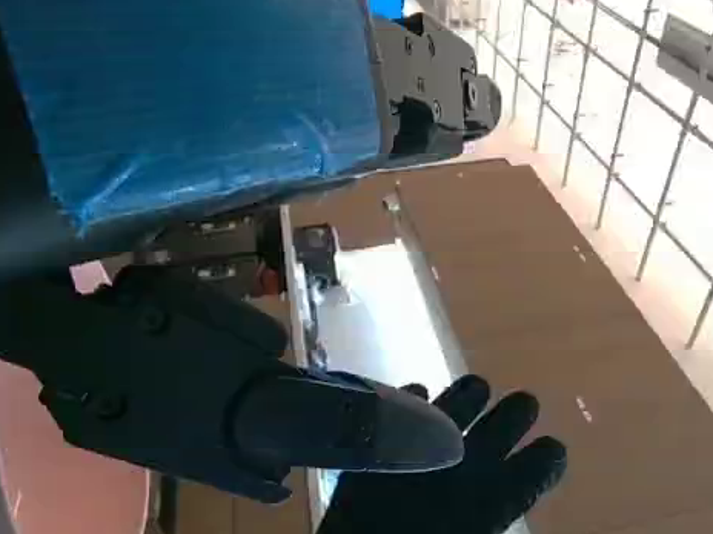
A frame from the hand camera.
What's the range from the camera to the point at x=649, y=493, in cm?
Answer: Approximately 211.2 cm.
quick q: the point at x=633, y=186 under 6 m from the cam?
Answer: Yes.
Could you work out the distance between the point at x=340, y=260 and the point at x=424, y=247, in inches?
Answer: Approximately 21.3 in.
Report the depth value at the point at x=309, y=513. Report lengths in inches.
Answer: Approximately 84.8 in.
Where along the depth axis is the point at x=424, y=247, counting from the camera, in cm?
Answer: Approximately 321.4 cm.
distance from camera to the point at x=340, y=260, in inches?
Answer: Approximately 137.7 in.
